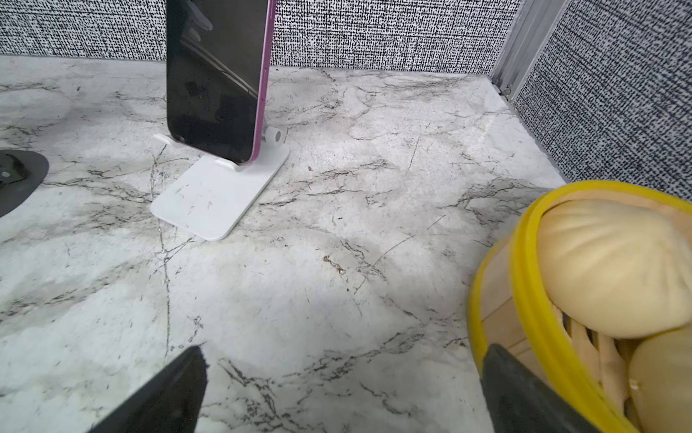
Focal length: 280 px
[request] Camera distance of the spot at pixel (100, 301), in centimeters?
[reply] Approximately 17 cm
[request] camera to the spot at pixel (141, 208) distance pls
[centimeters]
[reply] Approximately 21 cm
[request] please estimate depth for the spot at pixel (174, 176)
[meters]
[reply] Approximately 0.24 m
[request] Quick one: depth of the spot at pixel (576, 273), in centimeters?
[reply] Approximately 15 cm
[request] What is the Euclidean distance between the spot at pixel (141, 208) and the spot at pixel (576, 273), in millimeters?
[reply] Approximately 289 mm
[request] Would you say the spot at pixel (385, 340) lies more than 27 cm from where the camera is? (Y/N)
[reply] N
